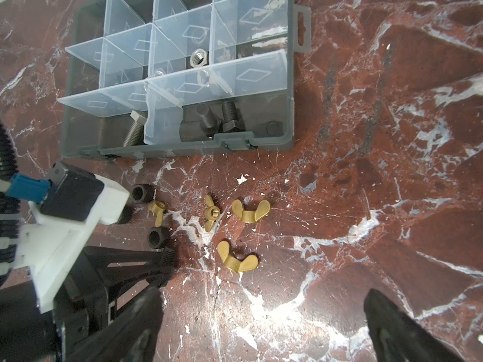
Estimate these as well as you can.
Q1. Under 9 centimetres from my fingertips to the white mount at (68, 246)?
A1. no

